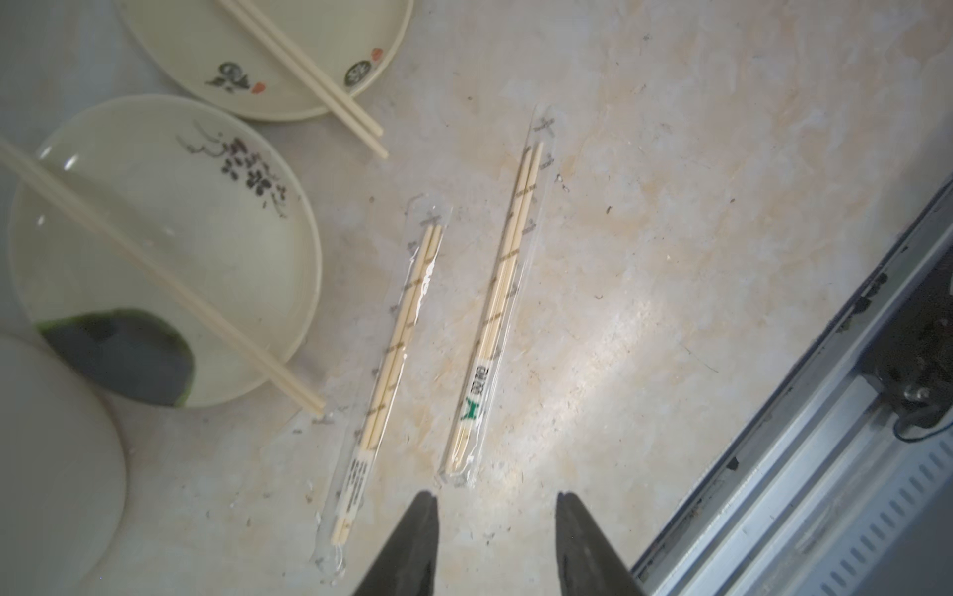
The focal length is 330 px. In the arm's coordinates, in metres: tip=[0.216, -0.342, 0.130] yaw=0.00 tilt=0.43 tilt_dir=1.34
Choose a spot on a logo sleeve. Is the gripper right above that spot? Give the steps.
Logo sleeve: at (475, 394)
Spot straight below the gripper: (469, 392)
Offset right in the picture: about 0.004 m
Offset up in the picture: about -0.001 m
Picture right, in the arm's axes = (cos(yaw), sin(yaw)) = (cos(0.00), sin(0.00)) = (1.000, 0.000)
Picture up, in the arm's axes = (-sin(yaw), cos(yaw)) = (0.000, 1.000)
Move = offset right * picture right + offset up * picture up = 0.004 * (1.000, 0.000) + (-0.001) * (0.000, 1.000) = (0.004, -0.001) m
New position = tip + move = (0.216, -0.342) + (0.004, -0.001) = (0.220, -0.343) m
Distance to move = sqrt(0.004^2 + (-0.001)^2) = 0.004 m
Lined up (within 0.02 m)? 0.004 < 0.02, so yes
